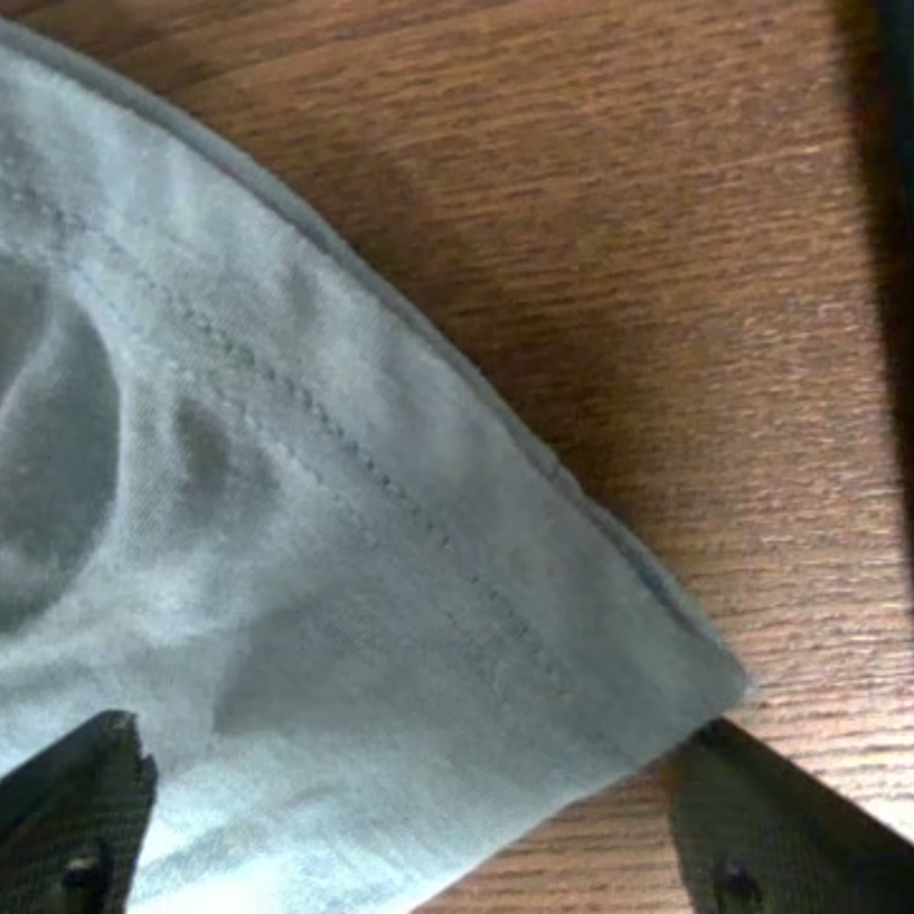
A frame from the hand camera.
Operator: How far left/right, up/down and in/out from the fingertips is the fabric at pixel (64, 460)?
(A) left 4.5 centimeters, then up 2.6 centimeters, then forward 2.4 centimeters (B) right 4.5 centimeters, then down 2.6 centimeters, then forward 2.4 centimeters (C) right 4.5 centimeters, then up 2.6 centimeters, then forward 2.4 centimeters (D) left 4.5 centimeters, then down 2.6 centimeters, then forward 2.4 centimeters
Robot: A
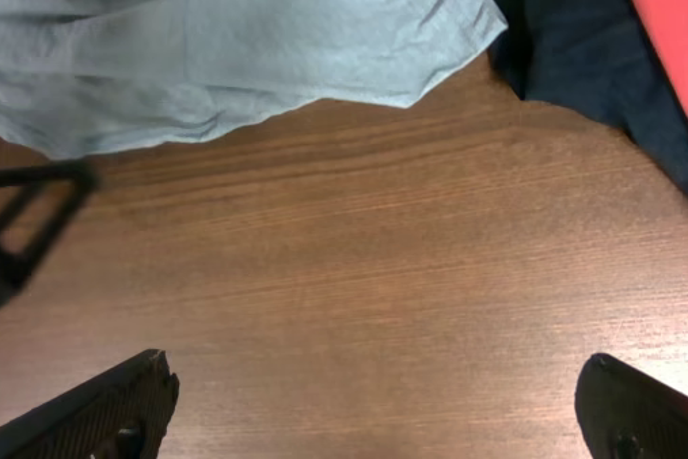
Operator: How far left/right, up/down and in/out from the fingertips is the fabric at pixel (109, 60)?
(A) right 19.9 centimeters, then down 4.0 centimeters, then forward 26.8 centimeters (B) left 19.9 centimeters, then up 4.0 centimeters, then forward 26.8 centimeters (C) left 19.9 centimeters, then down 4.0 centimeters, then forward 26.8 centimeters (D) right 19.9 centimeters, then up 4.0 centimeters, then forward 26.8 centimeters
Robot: B
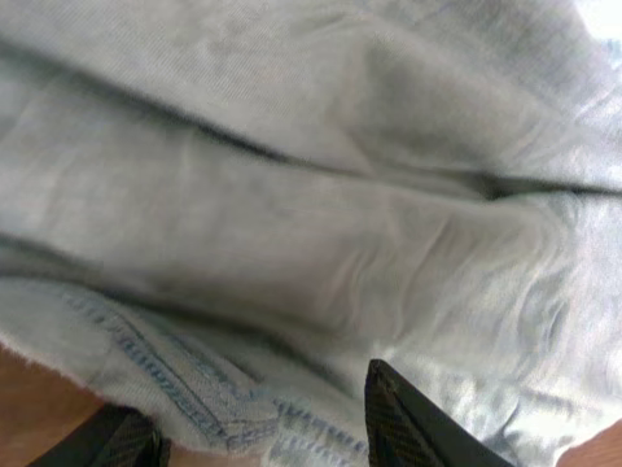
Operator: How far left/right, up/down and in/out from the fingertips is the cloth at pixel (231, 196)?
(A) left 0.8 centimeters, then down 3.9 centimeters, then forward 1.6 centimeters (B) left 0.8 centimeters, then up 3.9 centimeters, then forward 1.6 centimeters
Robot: B
